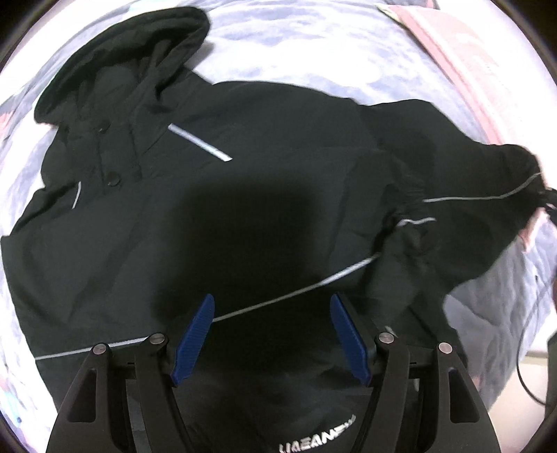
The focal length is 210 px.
Would pixel [186, 105] be more than 23 centimeters from the camera in this shot?
[1] Yes
[2] No
=> 2
Pixel [343, 331] — depth?
[1] 4.8 centimeters
[2] 17.6 centimeters
[3] 9.2 centimeters
[4] 2.5 centimeters
=> 3
How much greater is the camera distance to pixel [409, 96] than to pixel [263, 108]?
[1] 9.4 centimeters
[2] 3.3 centimeters
[3] 6.6 centimeters
[4] 4.7 centimeters
=> 4
how far pixel [343, 331] from pixel [409, 96]
[1] 32.2 centimeters
[2] 10.6 centimeters
[3] 6.1 centimeters
[4] 18.5 centimeters
=> 1
So how far away from us is pixel [99, 171] in this picture?
[1] 8.6 centimeters
[2] 14.4 centimeters
=> 2
What depth does the camera see pixel [295, 143] at?
[1] 16.5 centimeters
[2] 29.6 centimeters
=> 1
I want to know how far pixel [336, 237] is from the camera.
[1] 33.2 centimeters
[2] 15.3 centimeters
[3] 72.4 centimeters
=> 2
Straight-line distance, pixel [186, 105] to pixel [263, 108]?
[1] 15.3 centimeters
[2] 7.4 centimeters
=> 2
